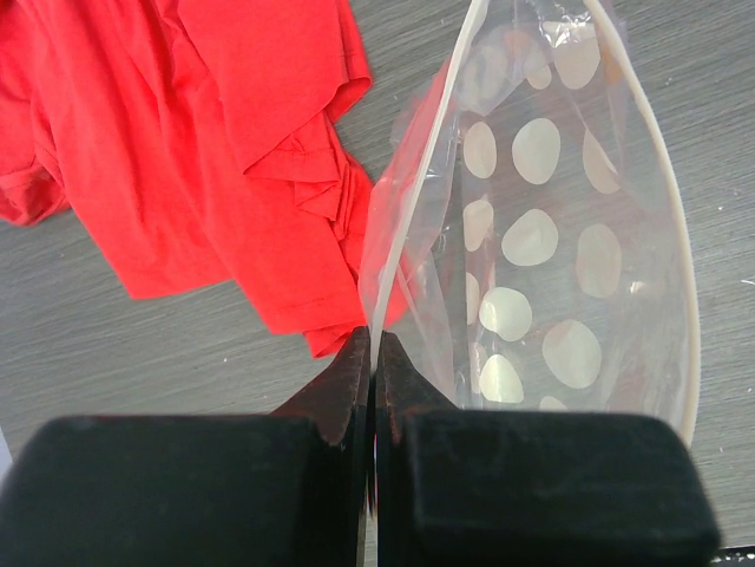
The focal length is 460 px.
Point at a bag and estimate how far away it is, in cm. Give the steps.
Position in the image: (527, 274)
Opposite edges: (378, 181), (684, 227)
Size in pixels = sqrt((684 - 378)^2 + (227 - 181)^2) = 309 px
True size: about 20.1 cm
Distance from the camera = focal length * true size / size in pixels = 460 * 20.1 / 309 = 29.9 cm
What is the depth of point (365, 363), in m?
0.114
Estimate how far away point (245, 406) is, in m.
0.388
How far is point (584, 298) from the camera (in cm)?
31.3
